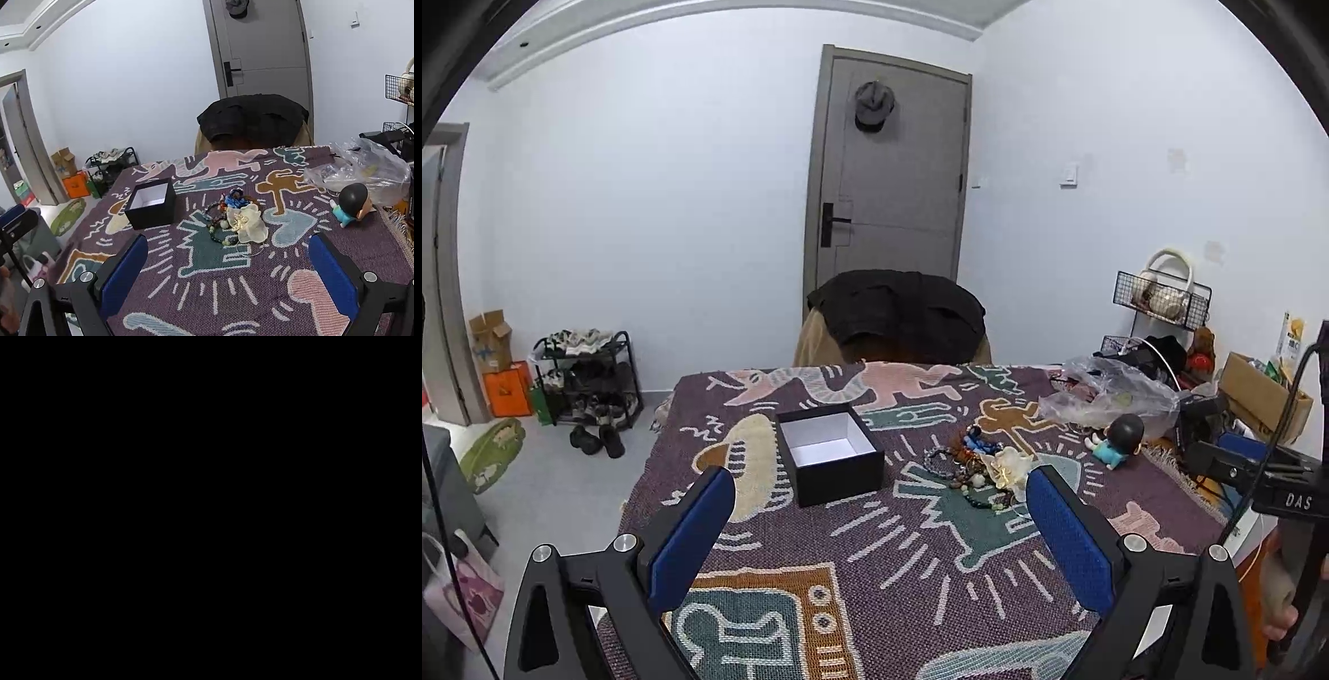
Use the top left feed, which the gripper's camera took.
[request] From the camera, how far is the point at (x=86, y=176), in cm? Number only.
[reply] 225
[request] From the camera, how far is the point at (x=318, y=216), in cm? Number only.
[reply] 35
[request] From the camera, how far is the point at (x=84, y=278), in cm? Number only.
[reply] 6
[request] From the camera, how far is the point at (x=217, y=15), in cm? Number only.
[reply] 139
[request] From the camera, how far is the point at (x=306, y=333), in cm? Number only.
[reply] 16
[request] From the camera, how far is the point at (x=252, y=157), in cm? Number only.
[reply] 64
